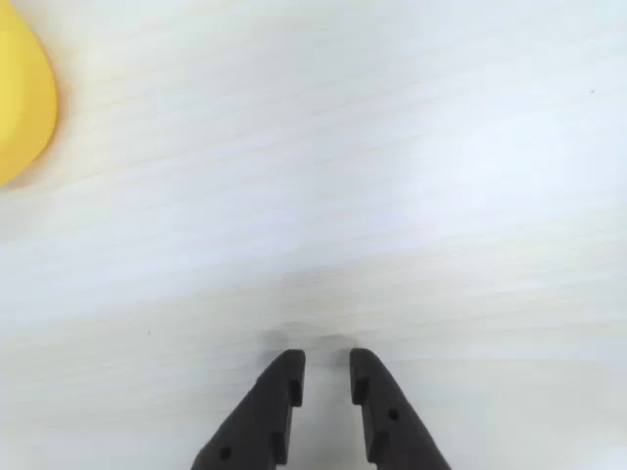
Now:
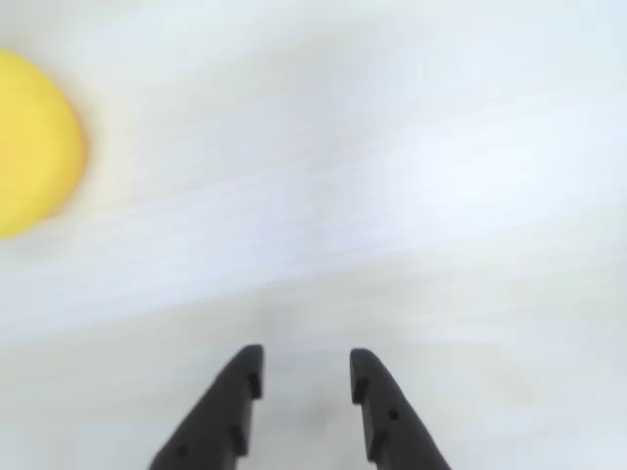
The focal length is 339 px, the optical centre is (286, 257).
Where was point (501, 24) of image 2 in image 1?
out of view
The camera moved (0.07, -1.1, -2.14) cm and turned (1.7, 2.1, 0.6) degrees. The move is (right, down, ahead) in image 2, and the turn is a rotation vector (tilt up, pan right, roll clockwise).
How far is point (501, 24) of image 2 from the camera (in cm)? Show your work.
Same point in image 1: out of view, so can't triangulate
Depth by eye ≈ 13.3 cm
